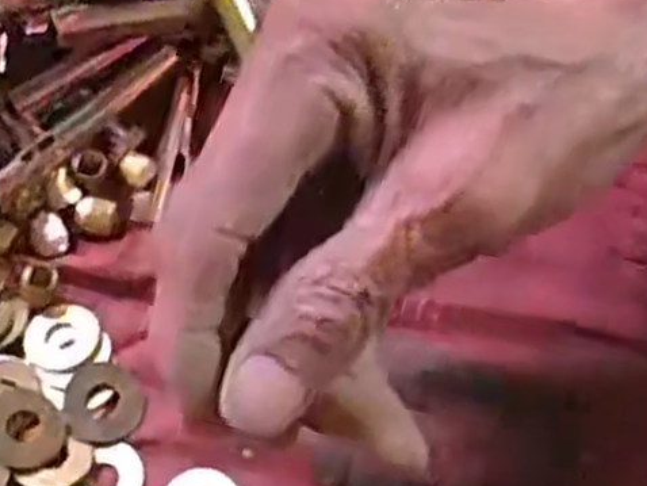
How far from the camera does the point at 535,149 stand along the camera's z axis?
0.723 feet

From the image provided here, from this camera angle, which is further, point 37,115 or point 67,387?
point 37,115

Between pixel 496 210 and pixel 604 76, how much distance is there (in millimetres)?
42

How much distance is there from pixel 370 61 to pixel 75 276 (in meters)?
0.157

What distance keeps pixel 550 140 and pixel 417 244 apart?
0.120ft

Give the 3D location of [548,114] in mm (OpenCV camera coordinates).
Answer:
(47, -27, 223)

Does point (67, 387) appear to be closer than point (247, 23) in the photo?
Yes

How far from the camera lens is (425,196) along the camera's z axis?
8.41 inches

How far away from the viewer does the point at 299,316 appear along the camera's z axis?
218mm

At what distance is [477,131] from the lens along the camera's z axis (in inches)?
8.50

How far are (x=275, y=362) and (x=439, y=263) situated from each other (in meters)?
0.040

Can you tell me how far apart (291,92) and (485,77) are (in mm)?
41

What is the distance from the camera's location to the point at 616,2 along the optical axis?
0.799ft

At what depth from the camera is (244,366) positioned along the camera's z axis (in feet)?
0.720

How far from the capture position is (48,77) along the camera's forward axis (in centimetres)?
34.8

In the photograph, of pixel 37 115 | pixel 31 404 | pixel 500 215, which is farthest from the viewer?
pixel 37 115

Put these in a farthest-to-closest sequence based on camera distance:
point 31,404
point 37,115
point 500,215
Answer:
point 37,115, point 31,404, point 500,215

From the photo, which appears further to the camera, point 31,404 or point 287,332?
point 31,404

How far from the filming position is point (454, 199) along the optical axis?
0.695ft

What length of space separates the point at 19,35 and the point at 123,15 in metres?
0.036

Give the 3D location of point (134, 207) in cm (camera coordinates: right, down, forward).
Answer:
(-6.4, -1.2, 34.6)

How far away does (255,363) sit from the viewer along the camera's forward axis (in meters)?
0.219

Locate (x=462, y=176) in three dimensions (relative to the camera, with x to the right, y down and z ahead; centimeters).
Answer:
(2.8, -1.3, 21.2)
